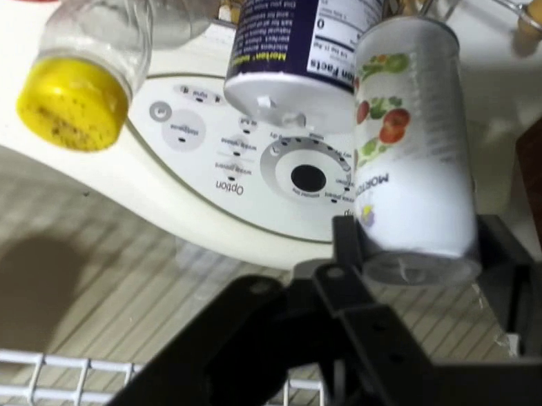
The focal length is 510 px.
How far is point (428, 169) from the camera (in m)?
0.16
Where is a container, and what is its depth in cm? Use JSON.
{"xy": [413, 203], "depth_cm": 15.3}
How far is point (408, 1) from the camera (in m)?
0.33
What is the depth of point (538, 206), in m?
2.12
